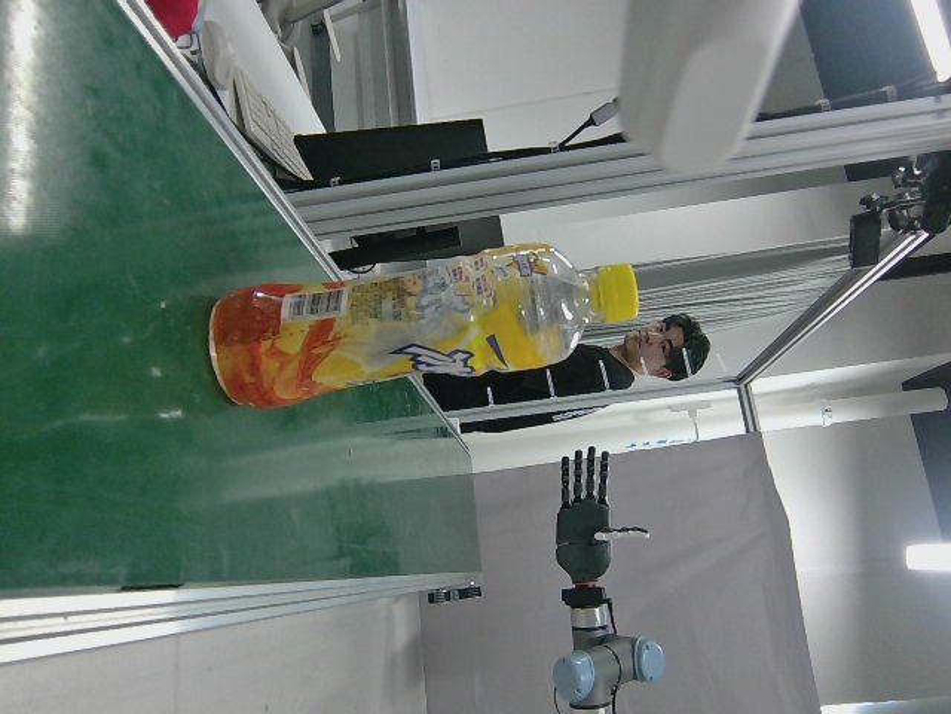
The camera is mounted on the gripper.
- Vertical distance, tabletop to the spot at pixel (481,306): 5.5 inches
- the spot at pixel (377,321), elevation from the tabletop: 3.4 inches
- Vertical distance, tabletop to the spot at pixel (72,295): 0.0 inches
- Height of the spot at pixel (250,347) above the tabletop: 0.9 inches
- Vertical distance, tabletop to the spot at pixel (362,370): 2.9 inches
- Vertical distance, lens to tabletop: 6.2 inches
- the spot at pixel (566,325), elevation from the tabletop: 7.1 inches
